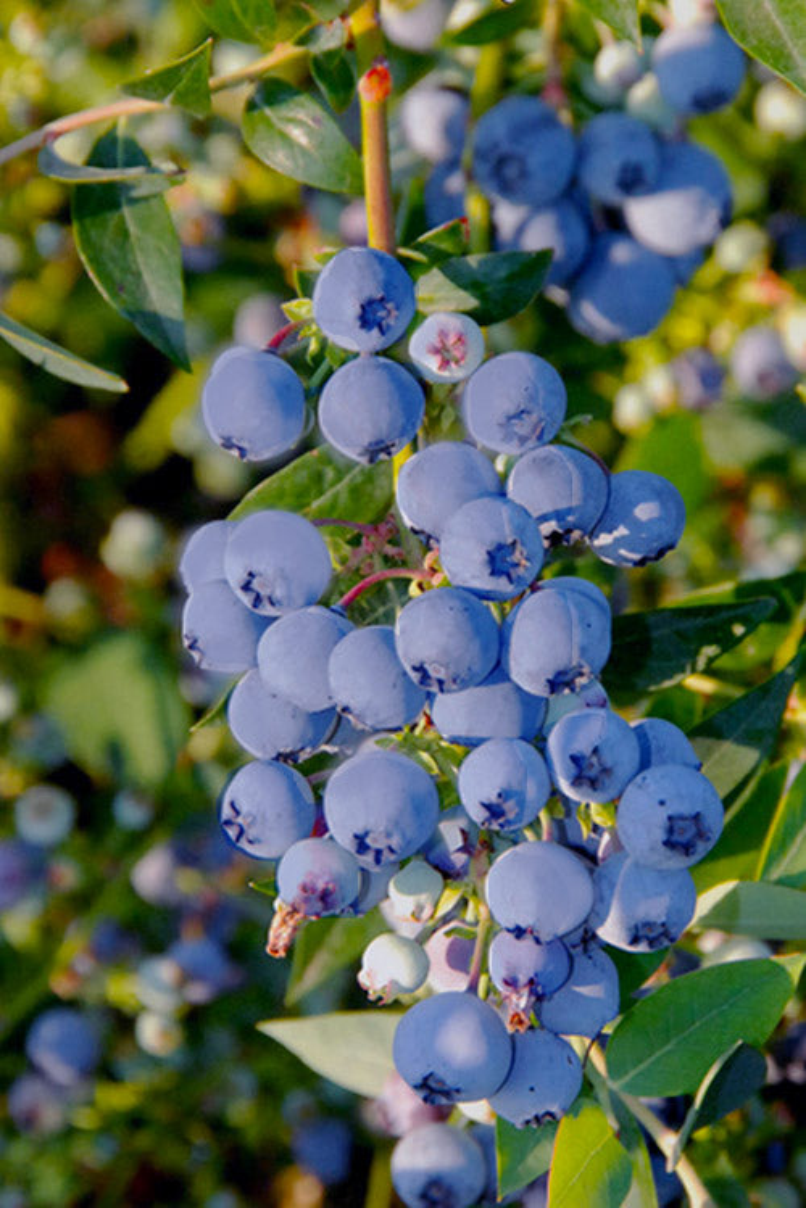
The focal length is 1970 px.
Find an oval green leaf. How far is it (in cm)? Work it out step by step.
Location: (132, 248)
Opposite edges: (95, 144), (182, 368)
Span in the image = sqrt((182 - 95)**2 + (368 - 144)**2) = 240 px
Actual span ~ 3.8 cm
Distance = focal length * actual span / span in the image = 1970 * 3.8 / 240 = 31.2 cm
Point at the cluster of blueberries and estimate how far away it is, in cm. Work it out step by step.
Location: (597, 177)
Opposite edges: (426, 190), (722, 168)
Span in the image = sqrt((722 - 426)**2 + (190 - 168)**2) = 297 px
Actual span ~ 5.4 cm
Distance = focal length * actual span / span in the image = 1970 * 5.4 / 297 = 35.8 cm
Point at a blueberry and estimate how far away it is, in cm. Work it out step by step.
Location: (381, 807)
Opposite edges: (360, 752), (402, 859)
Span in the image = sqrt((402 - 360)**2 + (859 - 752)**2) = 115 px
Actual span ~ 1.5 cm
Distance = focal length * actual span / span in the image = 1970 * 1.5 / 115 = 25.7 cm
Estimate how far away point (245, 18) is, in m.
0.29
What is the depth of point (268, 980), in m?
0.44
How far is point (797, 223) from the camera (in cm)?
43.9
